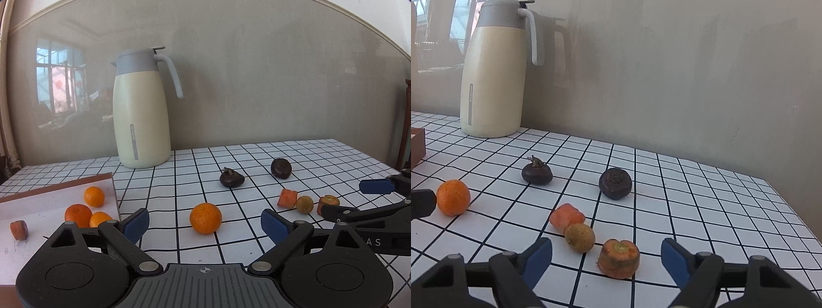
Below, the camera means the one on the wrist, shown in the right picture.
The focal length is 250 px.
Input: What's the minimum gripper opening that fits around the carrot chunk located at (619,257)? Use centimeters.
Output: 3.5
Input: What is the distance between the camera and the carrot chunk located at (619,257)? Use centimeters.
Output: 19.8
